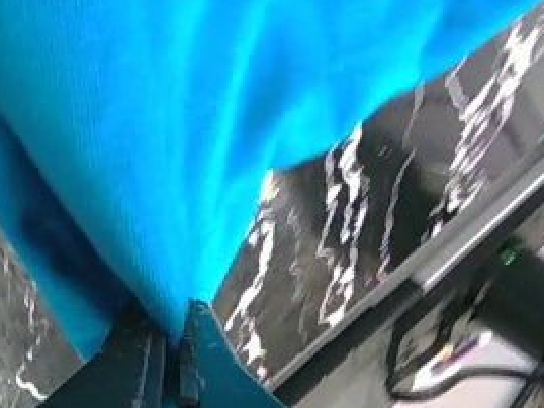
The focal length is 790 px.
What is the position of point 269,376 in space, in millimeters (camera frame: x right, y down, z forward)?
(-2, 85, 391)

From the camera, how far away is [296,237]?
0.33 meters

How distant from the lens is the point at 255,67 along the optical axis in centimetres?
19.4

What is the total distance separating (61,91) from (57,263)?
0.110ft

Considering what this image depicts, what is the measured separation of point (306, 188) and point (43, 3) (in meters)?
0.21

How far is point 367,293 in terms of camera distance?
426mm

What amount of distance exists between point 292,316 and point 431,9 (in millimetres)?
188

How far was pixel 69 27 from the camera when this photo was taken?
0.405 feet

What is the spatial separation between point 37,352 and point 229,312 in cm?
9.8

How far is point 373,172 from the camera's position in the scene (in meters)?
0.36

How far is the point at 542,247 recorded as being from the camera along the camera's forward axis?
627mm

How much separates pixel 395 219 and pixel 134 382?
12.40 inches

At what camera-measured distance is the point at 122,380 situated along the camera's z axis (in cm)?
9.8

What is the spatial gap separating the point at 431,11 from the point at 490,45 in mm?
170

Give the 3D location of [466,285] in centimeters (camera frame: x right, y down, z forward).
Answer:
(12.2, 5.2, 51.6)

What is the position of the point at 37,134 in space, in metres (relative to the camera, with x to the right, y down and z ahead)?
(-0.038, -0.011, 0.124)

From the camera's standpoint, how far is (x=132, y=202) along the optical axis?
0.425 ft

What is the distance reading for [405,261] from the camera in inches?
17.59
